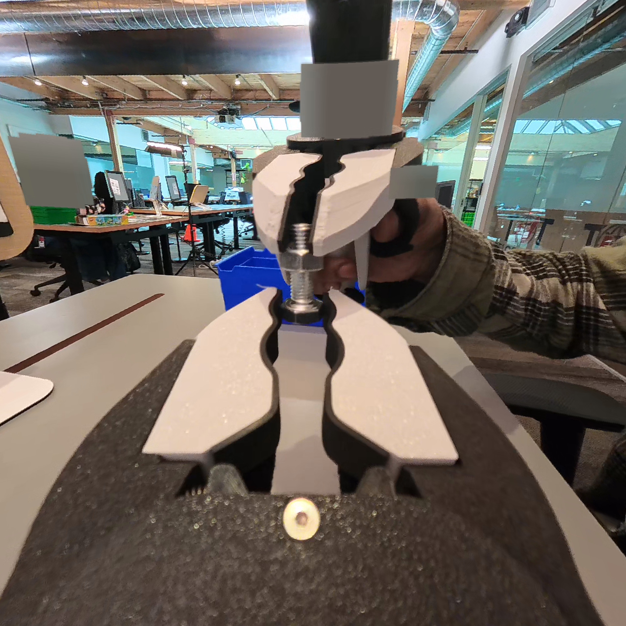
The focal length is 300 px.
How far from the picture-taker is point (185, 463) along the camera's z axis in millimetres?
60

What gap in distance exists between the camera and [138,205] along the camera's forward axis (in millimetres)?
3630

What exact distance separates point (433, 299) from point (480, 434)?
0.194m

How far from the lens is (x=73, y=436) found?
10.49 inches

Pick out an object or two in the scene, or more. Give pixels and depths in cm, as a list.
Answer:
- grey table (77, 328): 47.6 cm
- steel bolt (301, 286): 11.8 cm
- hex nut (301, 263): 10.9 cm

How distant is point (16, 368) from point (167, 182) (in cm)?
421.3

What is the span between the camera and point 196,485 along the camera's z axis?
61mm

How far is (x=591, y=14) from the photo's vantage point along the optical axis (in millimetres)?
2546

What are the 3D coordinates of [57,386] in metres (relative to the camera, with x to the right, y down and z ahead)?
(-0.291, 0.084, 0.332)

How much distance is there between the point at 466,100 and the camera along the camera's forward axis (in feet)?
15.216

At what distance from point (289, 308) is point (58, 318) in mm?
585

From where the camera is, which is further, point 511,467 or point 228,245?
point 228,245

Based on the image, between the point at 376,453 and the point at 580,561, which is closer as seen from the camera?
the point at 376,453

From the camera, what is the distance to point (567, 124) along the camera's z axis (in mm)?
3206

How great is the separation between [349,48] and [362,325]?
0.167m

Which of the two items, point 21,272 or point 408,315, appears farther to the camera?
point 21,272

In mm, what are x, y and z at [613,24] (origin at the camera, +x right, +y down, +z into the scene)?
(2679, -2566, 2737)

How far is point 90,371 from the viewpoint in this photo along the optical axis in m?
0.364
